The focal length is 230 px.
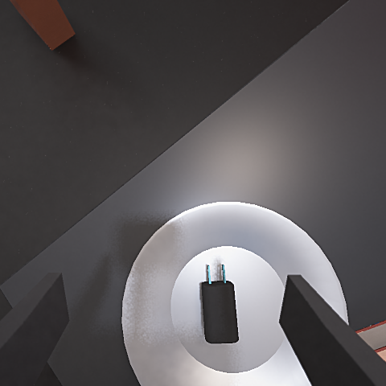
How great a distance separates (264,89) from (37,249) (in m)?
1.140

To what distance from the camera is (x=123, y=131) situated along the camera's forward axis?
1.102 m

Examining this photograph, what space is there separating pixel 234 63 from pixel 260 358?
1.297 m

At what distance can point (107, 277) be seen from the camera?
8.16 inches

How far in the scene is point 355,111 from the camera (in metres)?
0.247

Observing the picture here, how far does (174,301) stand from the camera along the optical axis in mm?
202

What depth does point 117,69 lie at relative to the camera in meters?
1.165

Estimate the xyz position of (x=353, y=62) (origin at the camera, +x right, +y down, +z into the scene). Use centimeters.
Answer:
(17.3, -14.2, 25.8)

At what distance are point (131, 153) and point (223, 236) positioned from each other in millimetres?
962

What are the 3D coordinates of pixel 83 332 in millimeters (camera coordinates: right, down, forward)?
(-100, 127, 198)

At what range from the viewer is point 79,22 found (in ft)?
3.976

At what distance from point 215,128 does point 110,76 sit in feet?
3.814

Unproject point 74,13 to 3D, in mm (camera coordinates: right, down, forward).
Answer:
(-668, -1003, 1221)

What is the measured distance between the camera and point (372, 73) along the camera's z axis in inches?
10.08

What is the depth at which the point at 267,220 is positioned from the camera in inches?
8.11

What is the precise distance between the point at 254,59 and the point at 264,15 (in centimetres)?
28.6

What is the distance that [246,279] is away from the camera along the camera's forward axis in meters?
0.208

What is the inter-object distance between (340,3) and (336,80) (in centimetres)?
150.7
